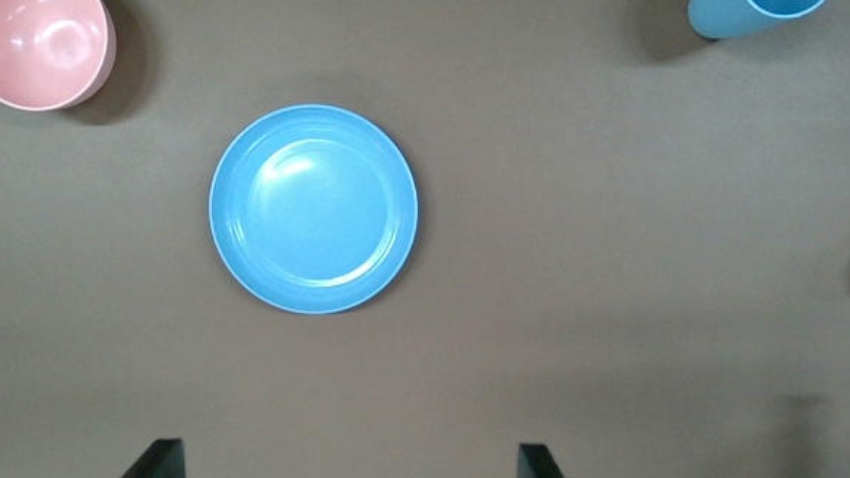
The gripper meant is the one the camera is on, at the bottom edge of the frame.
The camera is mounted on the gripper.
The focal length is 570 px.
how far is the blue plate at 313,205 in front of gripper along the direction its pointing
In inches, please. That'd be 15.6 in.
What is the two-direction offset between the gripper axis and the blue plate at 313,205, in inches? Shift 2.5 in to the left and 2.3 in up.
